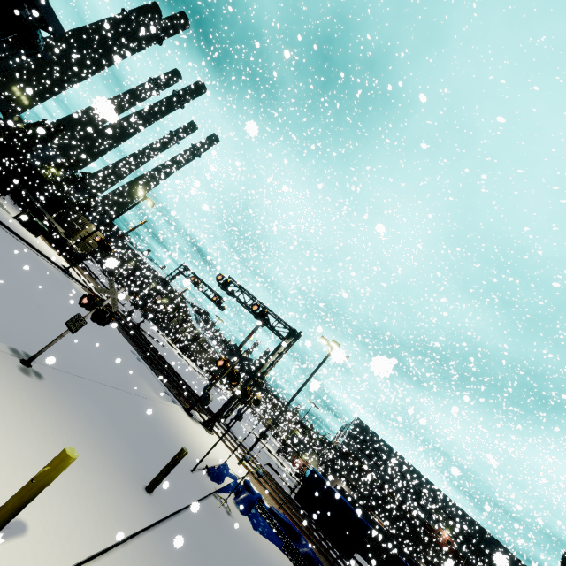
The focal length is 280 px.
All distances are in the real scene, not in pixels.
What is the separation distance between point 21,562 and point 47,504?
1.03 metres

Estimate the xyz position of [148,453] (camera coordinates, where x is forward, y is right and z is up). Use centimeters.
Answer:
(864, -412, -520)

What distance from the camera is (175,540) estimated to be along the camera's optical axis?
4.29 metres

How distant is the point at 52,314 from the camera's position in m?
12.7

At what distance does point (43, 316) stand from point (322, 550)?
66.7 feet

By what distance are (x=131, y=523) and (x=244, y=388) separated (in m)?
13.5

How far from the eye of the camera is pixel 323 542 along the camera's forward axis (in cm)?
1961

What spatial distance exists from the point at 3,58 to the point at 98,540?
56786 millimetres

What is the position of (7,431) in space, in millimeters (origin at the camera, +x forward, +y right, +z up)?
(4891, -4761, -2560)

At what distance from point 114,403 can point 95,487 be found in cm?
450

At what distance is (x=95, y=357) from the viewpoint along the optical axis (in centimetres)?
1279

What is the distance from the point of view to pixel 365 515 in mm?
25500

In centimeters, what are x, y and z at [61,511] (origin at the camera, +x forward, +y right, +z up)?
(446, -350, -361)

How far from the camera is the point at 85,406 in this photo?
7785 millimetres

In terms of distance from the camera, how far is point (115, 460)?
6871mm

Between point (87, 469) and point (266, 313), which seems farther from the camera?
point (266, 313)

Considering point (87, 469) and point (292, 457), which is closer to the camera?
point (87, 469)

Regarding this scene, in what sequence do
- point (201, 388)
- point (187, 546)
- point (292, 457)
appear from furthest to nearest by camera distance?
1. point (292, 457)
2. point (201, 388)
3. point (187, 546)

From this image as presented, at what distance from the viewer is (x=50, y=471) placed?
11.5 feet

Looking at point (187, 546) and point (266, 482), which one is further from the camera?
point (266, 482)

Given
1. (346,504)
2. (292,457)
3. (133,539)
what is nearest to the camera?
(133,539)

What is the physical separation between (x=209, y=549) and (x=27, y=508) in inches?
211

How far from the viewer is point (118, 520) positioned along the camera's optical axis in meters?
5.34
